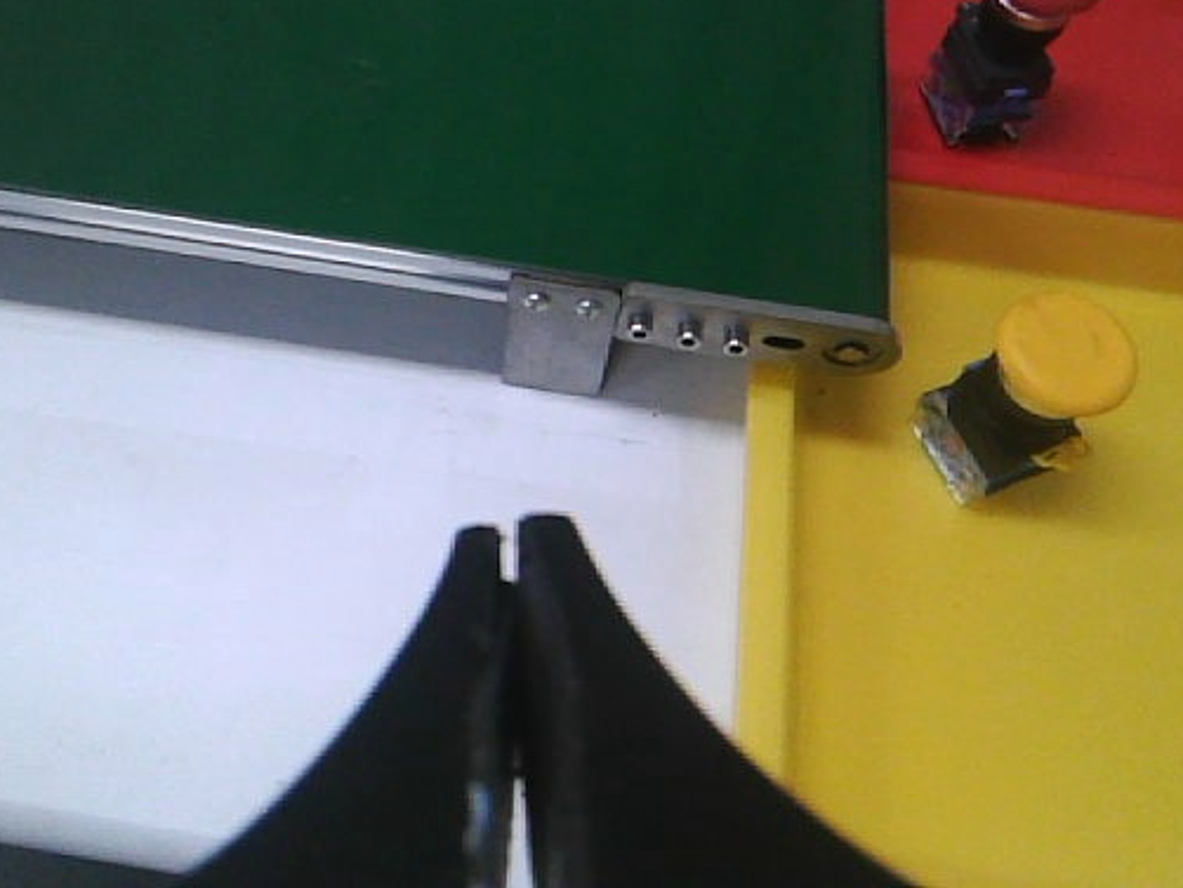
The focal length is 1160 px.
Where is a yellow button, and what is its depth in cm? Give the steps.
Pixel: (1066, 352)
Edges: (998, 354), (1134, 354)
Apparent span = 1134 − 998 = 136 px
Actual span ≈ 3.7 cm
Distance from the camera = focal length × actual span / apparent span = 1160 × 3.7 / 136 = 31.6 cm
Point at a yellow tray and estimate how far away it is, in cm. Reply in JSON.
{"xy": [1009, 686], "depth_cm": 34.9}
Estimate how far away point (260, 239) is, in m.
0.342
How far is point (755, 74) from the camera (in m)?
0.378
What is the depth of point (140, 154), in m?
0.352
